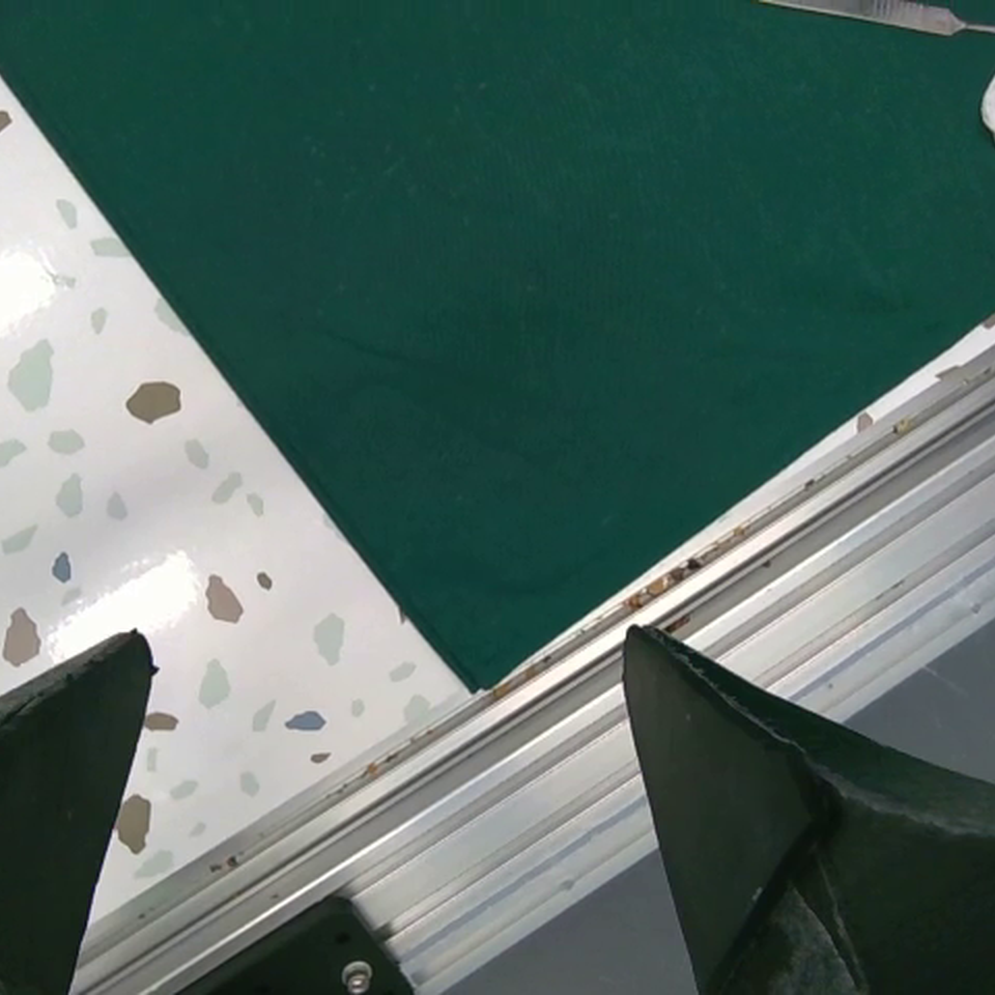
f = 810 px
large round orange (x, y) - Large round orange not found
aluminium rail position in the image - (x=751, y=602)
